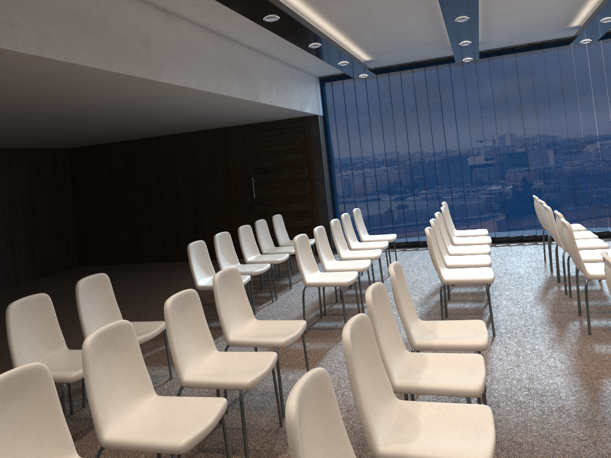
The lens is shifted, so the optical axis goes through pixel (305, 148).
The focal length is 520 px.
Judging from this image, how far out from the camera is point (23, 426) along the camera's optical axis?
2056 mm

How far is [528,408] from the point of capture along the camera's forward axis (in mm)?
3119

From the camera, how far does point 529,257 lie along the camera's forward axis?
726 cm

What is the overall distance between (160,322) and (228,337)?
33.4 inches

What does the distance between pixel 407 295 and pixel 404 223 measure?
5.57m

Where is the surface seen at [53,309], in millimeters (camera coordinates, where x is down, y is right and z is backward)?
(1130, -1763, -3658)

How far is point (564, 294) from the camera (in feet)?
17.6

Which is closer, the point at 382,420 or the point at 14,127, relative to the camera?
the point at 382,420

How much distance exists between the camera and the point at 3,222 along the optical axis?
363 inches

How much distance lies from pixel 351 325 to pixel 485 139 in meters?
6.95

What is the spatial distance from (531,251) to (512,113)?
2.22 meters

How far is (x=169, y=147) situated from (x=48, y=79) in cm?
609

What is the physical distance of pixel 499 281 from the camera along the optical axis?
20.2 feet

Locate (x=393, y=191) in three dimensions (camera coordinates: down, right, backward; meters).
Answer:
(0.74, 1.51, -9.00)

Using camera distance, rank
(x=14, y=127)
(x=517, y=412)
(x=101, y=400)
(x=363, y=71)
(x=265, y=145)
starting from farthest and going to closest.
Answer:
1. (x=265, y=145)
2. (x=363, y=71)
3. (x=14, y=127)
4. (x=517, y=412)
5. (x=101, y=400)

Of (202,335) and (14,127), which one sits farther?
(14,127)

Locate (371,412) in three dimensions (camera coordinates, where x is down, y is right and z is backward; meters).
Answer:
(1.10, 0.27, -2.17)

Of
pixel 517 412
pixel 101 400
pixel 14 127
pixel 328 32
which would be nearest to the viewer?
pixel 101 400

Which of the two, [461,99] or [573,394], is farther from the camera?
[461,99]

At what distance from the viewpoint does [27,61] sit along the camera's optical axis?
3.49 m

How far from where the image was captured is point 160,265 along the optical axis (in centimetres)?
992

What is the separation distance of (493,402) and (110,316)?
2882 millimetres

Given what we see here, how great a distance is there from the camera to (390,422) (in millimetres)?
2211
